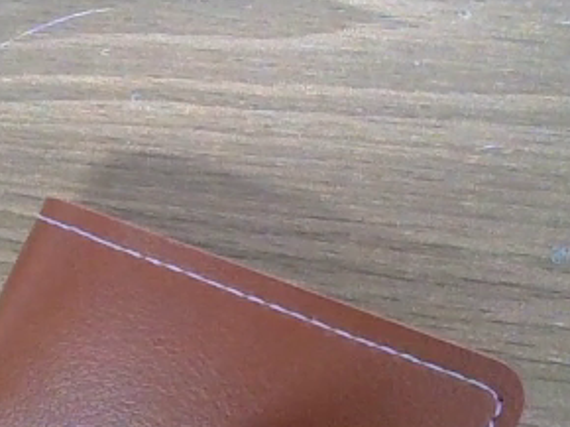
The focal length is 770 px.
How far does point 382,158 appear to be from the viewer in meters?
0.13

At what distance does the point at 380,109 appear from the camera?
128 millimetres

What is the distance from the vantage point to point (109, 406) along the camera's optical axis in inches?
4.14

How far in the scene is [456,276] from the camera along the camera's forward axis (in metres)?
0.12

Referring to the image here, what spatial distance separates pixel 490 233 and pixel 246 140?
4.1cm

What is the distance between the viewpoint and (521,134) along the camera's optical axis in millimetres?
125

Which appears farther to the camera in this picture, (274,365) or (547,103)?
(547,103)

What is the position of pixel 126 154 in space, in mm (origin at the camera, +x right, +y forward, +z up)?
(-27, 130, 10)

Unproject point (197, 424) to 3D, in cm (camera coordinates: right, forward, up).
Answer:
(-1.2, 10.3, -2.9)

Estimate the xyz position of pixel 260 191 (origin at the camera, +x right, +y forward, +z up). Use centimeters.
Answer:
(-0.4, 12.6, 0.3)

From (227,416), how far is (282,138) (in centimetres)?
4.8

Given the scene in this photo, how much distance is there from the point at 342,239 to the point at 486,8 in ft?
0.14

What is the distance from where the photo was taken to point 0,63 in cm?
13.7

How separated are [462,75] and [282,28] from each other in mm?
30

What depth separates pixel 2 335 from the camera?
10.9cm

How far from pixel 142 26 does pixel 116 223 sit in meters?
0.04

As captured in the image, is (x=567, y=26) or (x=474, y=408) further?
(x=567, y=26)

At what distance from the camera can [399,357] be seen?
4.01 inches

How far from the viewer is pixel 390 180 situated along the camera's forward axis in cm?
12.5

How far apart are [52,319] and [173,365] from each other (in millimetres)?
20

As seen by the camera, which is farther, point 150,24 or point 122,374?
point 150,24
